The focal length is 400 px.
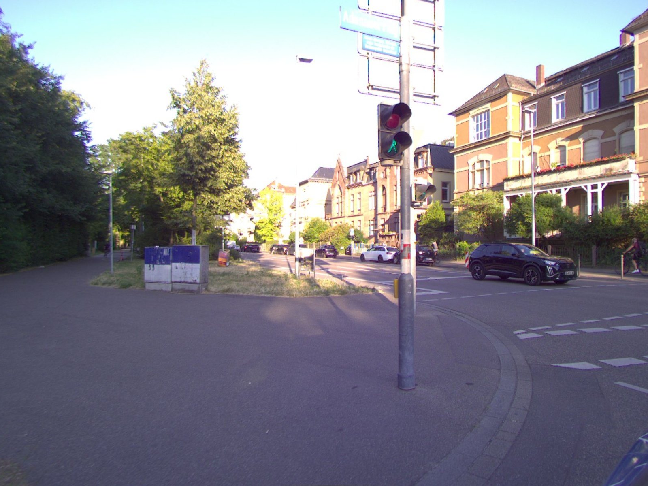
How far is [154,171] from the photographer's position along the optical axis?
33771mm

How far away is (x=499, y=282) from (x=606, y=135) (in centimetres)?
2161

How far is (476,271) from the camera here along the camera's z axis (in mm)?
17100

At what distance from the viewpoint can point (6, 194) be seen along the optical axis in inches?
696

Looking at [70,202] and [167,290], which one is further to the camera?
[70,202]

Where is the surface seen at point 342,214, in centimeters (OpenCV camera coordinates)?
(304, -443, 6584)

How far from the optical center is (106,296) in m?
11.0

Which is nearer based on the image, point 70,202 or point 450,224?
point 70,202

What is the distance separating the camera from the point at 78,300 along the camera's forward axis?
1013cm

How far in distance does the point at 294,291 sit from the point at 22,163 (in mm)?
15843

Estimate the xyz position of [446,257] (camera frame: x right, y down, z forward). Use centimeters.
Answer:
(1084, 123, 3534)

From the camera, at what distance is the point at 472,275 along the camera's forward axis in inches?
713

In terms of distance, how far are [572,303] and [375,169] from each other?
49901mm

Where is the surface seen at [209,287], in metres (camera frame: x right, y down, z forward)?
(-3.42, 1.28, 12.16)

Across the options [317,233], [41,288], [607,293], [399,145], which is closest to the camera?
[399,145]

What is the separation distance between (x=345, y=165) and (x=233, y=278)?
5452 cm

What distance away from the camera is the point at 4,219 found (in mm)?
18887

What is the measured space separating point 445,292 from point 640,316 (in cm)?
505

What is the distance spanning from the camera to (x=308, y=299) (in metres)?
10.4

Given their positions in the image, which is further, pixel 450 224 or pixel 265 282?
pixel 450 224

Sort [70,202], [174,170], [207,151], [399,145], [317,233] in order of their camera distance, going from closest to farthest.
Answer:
[399,145] → [207,151] → [174,170] → [70,202] → [317,233]

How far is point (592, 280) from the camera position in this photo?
52.0 feet

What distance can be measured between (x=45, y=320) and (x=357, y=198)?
56.5 metres
